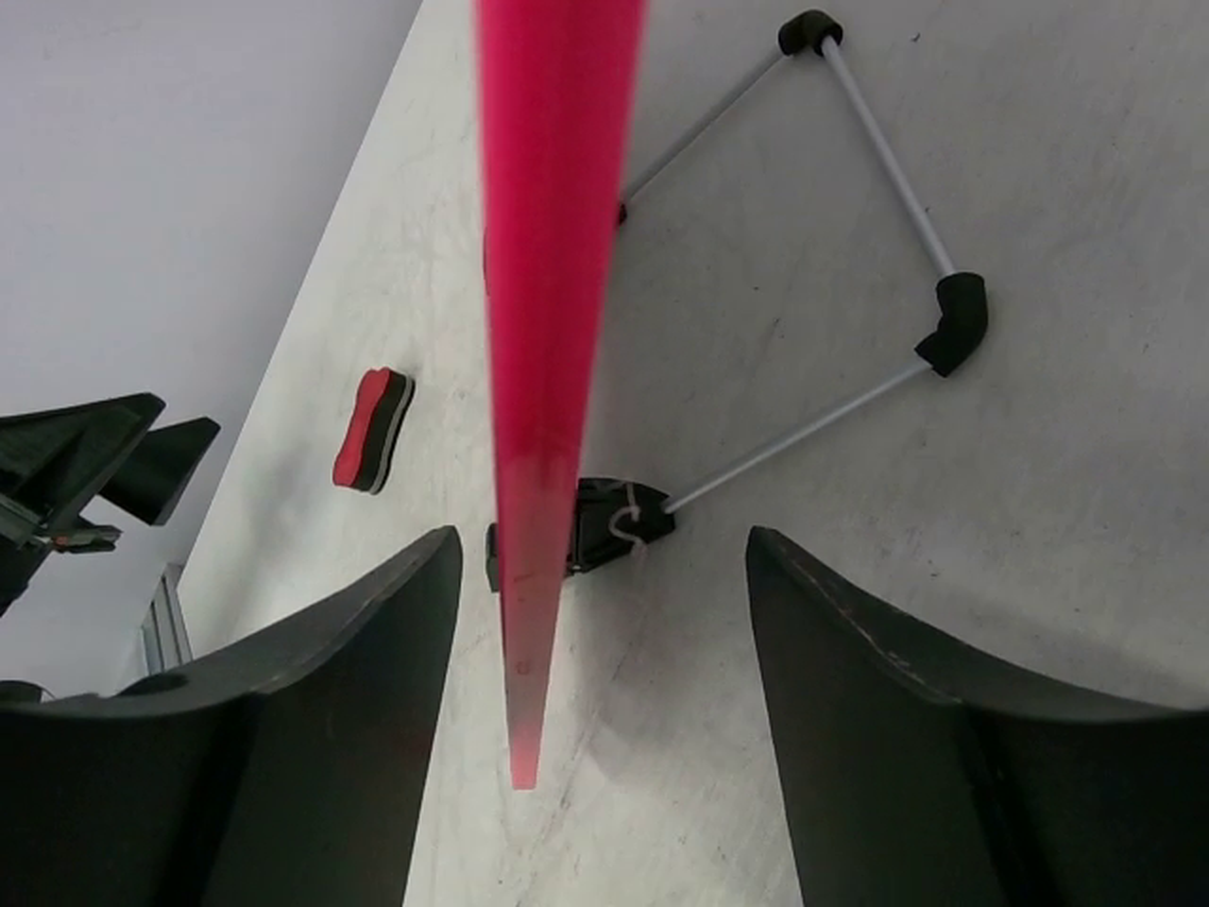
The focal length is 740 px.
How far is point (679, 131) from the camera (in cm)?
30.1
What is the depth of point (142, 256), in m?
0.67
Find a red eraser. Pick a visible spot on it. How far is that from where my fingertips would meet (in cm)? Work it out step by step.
Where the fingertips would meet: pixel (599, 550), depth ≈ 14.9 cm
Red eraser: pixel (384, 392), depth ≈ 41.3 cm
Forward = object depth − fingertip depth = 41.3 − 14.9 = 26.4 cm
Right of the fingertips ≈ -12.3 cm
Down from the fingertips ≈ -5.8 cm
Distance = √(forward² + right² + down²) = √(26.4² + (-12.3)² + (-5.8)²) = 29.7 cm
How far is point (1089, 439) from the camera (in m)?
0.15
